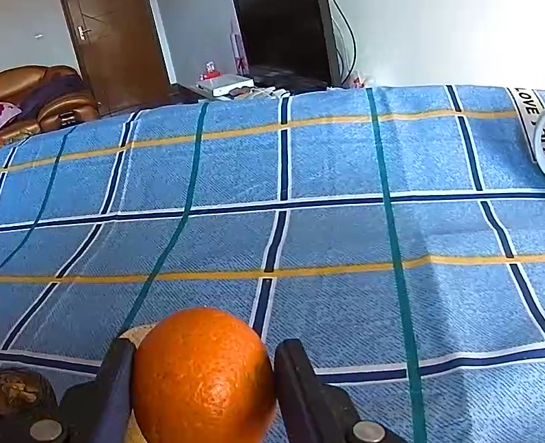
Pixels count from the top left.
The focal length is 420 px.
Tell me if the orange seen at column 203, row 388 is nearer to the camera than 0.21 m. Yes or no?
Yes.
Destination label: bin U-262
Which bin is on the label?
U-262
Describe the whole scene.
A gripper holds an orange above a table covered with a blue cloth striped in navy, white, green and yellow. Part of a dark, rounded object sits at the lower left, and something white is cut off at the right edge. Behind the table are a brown leather seat, a brown door and a black TV.
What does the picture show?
A gripper holding an orange over a table with a blue striped cloth, in a room with a TV and a door.
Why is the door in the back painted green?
It isn't green; it's brown.
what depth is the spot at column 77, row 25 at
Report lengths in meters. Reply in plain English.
The photo places the spot at column 77, row 25 at a depth of 3.602 m.
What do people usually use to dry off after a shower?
A towel
